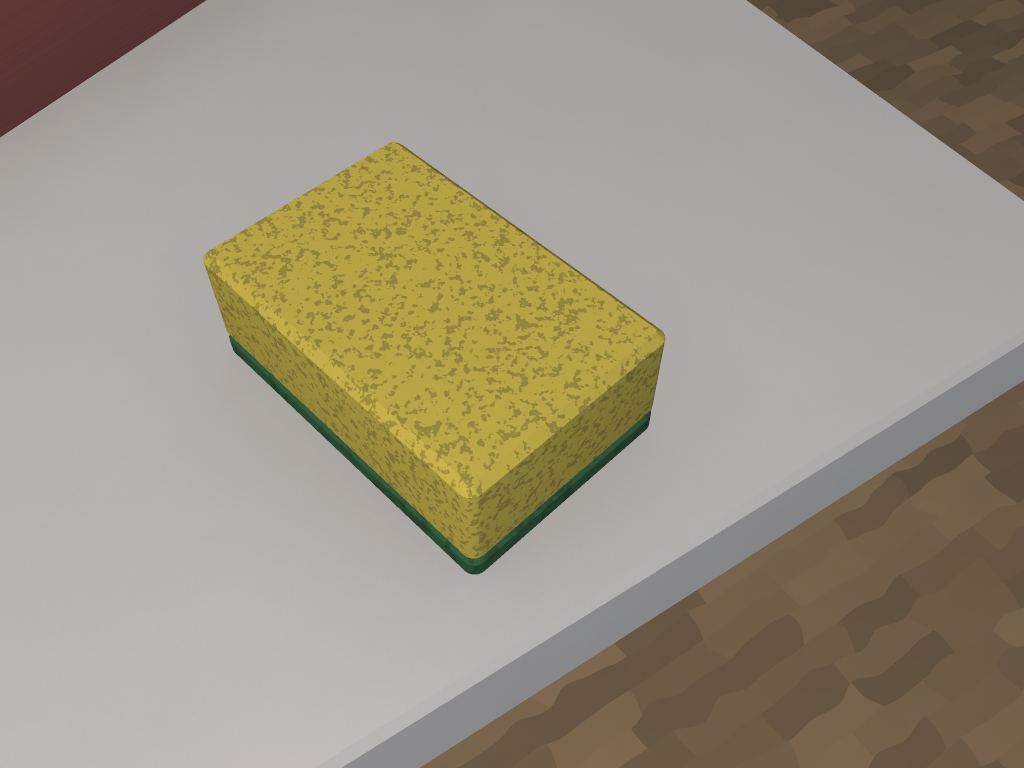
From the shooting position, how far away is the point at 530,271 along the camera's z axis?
0.215 metres

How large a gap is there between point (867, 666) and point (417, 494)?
2.581 ft

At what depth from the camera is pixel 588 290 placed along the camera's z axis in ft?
0.694

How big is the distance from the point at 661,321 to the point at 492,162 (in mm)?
72

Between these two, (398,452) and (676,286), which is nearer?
(398,452)

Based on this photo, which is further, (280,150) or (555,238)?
(280,150)

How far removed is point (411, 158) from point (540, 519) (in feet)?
0.289

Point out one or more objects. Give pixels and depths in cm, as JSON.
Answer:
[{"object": "sponge", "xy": [438, 349], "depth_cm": 20.2}]

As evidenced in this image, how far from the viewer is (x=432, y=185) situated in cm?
23.1

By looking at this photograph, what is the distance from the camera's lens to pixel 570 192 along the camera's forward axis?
0.911ft

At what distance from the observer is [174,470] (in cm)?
22.3

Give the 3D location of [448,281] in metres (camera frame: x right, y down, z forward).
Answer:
(-0.013, -0.021, 0.213)

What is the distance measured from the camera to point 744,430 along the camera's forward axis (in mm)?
230

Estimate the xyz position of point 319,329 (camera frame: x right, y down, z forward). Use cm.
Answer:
(-3.8, -1.1, 20.5)

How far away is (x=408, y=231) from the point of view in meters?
0.222

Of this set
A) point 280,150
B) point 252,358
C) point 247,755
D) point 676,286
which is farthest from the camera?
point 280,150

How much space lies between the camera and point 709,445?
8.97 inches

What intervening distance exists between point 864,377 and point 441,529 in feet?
0.352
